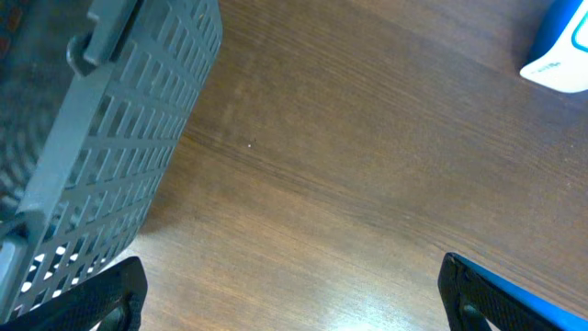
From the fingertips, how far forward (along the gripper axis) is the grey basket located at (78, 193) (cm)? 10.2 cm
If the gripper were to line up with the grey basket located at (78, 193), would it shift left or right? Left
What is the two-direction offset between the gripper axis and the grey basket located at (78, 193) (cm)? Left 14.7 cm, down 3.3 cm
